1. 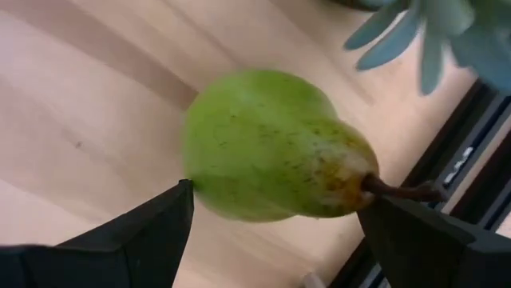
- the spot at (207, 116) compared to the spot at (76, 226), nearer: the spot at (207, 116)
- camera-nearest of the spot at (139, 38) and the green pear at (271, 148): the green pear at (271, 148)
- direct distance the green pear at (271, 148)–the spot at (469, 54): 2.7 inches
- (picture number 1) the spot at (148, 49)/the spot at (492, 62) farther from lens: the spot at (148, 49)
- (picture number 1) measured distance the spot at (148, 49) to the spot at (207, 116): 2.2 inches
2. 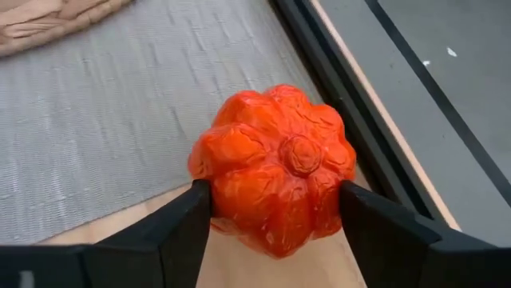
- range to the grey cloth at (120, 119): 6.4 inches
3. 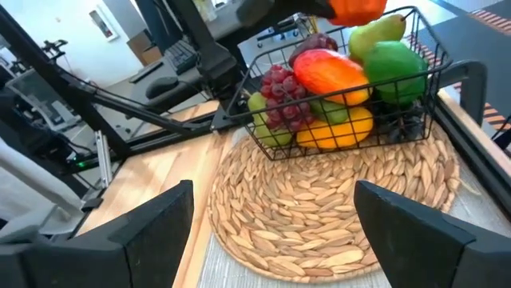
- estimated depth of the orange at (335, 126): 14.4 inches
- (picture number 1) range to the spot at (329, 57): 6.0 inches
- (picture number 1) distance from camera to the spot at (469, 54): 3.2 inches
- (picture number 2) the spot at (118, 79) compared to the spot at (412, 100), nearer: the spot at (118, 79)
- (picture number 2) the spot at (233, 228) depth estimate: 4.0 inches
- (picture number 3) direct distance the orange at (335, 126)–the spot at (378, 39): 5.5 inches
